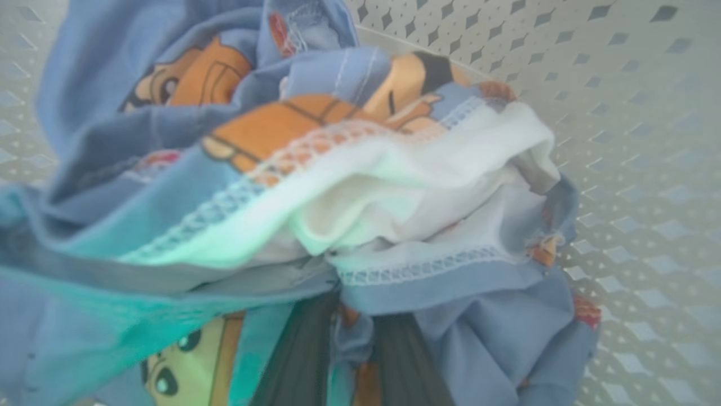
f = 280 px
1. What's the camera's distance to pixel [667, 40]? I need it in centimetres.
7.1cm
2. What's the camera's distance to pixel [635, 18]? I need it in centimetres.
7.5cm
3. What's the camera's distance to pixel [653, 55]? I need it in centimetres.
7.6cm
